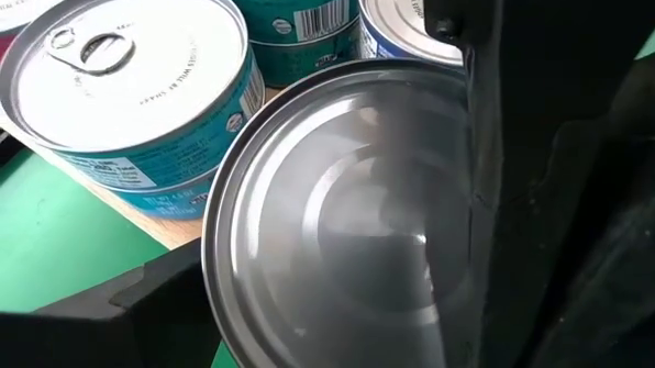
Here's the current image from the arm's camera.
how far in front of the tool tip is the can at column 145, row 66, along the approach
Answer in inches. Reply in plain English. Looking down the gripper's axis, the fingertips are behind the can at column 145, row 66 by 1.4in.
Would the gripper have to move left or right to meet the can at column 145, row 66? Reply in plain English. Horizontally, the can at column 145, row 66 is offset from the gripper to the left.
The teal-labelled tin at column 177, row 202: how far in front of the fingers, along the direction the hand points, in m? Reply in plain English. Along the tool axis, the teal-labelled tin at column 177, row 202 sits beyond the tool tip by 0.037m.
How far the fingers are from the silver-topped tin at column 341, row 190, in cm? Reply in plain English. Measured from the fingertips, the silver-topped tin at column 341, row 190 is 2.7cm away.
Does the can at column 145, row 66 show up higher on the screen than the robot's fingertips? Yes.
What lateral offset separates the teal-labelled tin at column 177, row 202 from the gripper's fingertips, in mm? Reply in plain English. The left-right offset of the teal-labelled tin at column 177, row 202 with respect to the end effector is 83mm left.
